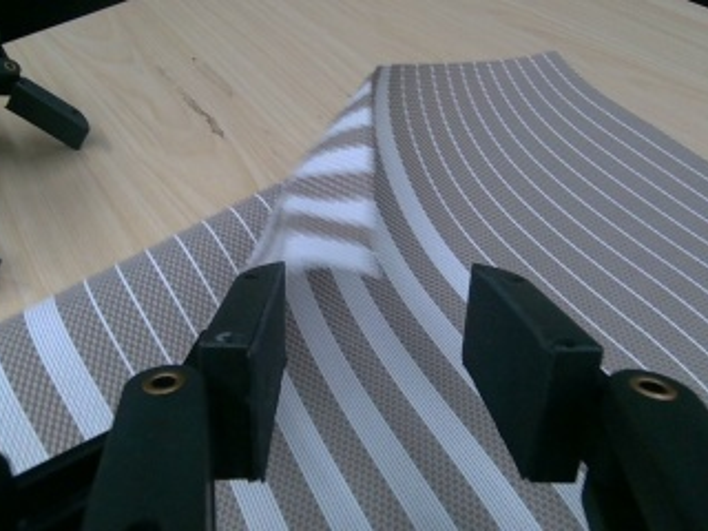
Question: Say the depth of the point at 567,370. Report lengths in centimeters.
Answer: Looks like 7.3 cm.

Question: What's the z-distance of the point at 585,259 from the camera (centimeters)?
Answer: It's roughly 22.4 cm from the lens.

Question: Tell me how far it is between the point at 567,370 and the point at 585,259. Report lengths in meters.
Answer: Roughly 0.169 m in a straight line.

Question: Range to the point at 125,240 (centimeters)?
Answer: Looks like 23.4 cm.

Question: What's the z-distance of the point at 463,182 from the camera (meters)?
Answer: Roughly 0.254 m.

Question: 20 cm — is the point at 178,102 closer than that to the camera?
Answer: no

